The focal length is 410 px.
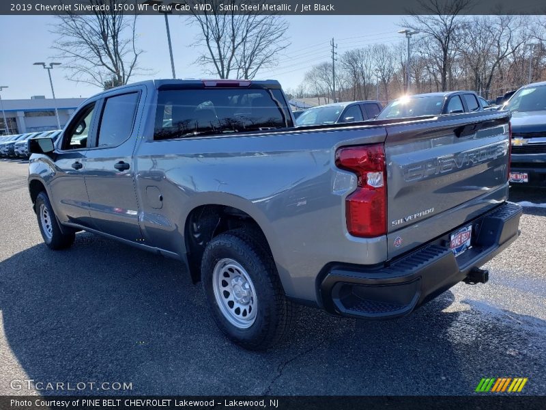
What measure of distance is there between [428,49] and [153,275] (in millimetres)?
38170

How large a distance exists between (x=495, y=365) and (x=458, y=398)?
450mm

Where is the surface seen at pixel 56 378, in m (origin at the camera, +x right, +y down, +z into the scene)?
(-1.49, 1.19, 2.79)

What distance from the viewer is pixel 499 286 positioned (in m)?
3.74

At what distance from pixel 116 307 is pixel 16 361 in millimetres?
946

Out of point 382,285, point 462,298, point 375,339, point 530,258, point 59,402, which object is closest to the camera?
point 382,285

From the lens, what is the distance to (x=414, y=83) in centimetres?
5188

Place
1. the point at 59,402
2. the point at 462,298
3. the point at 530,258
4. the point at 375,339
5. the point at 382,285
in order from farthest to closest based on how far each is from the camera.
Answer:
the point at 530,258
the point at 462,298
the point at 375,339
the point at 59,402
the point at 382,285

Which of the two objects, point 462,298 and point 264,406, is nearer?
point 264,406

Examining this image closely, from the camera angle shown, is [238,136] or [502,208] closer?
[238,136]

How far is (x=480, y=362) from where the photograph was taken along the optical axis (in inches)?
105

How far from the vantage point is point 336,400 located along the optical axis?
94.7 inches

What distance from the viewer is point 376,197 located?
2137 millimetres

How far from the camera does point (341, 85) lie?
64.2 m

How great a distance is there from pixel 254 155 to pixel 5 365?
2404 millimetres

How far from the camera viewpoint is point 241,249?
2740 mm

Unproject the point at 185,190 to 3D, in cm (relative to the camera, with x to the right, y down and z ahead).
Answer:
(-66, -11, 308)

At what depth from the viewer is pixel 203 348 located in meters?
3.05

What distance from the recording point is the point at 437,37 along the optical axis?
3172cm

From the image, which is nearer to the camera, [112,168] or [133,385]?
[133,385]

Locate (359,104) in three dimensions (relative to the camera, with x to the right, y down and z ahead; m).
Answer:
(2.59, -3.01, 12.16)

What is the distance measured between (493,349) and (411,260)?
111 centimetres

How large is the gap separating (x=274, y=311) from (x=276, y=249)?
44 cm
